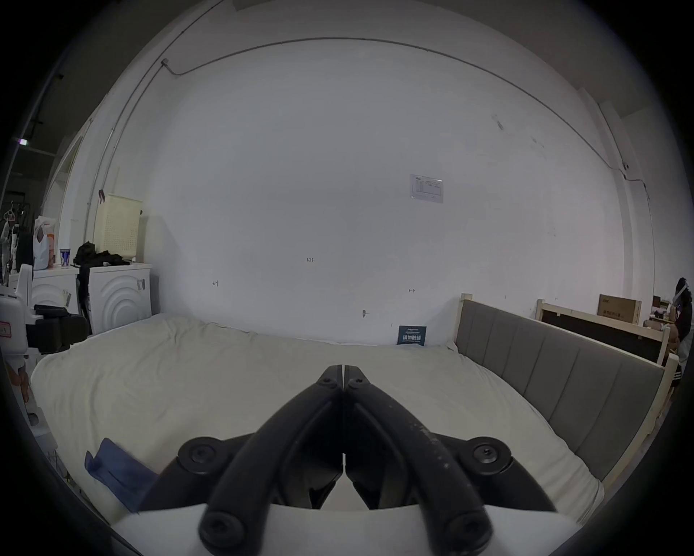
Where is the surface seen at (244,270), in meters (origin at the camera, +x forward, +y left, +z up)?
(1.183, 0.645, 0.048)

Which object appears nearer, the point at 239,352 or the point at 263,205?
the point at 239,352

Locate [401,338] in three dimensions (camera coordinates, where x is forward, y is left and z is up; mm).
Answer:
(1202, -334, -371)

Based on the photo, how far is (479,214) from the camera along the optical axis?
3.787ft

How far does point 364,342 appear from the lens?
1204 millimetres

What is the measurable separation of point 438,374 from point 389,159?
122.9 centimetres

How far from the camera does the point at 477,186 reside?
114.1 cm

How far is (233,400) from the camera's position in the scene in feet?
1.649

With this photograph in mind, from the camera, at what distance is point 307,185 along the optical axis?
1.149m

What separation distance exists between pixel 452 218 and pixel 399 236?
0.380 m

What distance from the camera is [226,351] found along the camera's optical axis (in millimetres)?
808

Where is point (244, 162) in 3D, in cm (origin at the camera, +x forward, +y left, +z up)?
(113.4, 69.2, 78.5)

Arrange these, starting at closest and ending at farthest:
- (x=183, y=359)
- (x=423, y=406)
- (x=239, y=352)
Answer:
(x=423, y=406)
(x=183, y=359)
(x=239, y=352)

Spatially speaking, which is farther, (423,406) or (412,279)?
(412,279)

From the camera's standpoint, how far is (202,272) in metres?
1.185

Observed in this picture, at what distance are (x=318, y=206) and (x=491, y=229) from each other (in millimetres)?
1164

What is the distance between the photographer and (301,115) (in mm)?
1108

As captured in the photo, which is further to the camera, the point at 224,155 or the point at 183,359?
the point at 224,155

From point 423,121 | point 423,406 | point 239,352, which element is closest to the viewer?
point 423,406

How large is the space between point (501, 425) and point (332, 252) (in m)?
1.126

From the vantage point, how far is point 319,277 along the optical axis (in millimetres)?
1184

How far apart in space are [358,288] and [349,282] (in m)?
0.062

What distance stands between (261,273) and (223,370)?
0.660 meters
